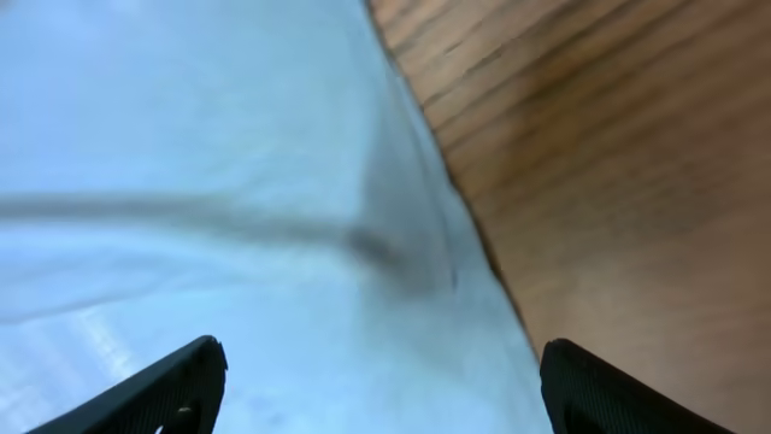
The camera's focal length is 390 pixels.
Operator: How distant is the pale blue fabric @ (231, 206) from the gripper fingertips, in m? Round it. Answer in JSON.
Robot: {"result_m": 0.13}
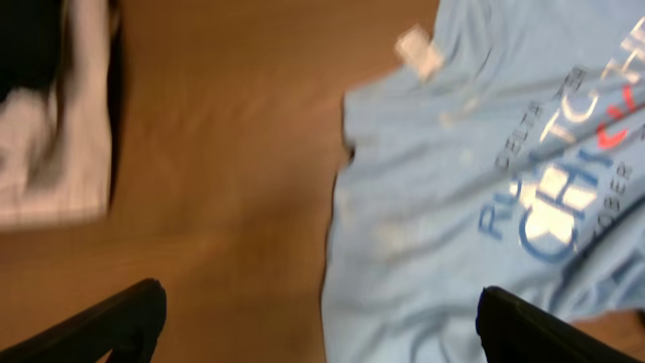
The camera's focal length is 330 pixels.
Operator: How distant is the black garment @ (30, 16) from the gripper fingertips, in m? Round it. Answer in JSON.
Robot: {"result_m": 0.29}
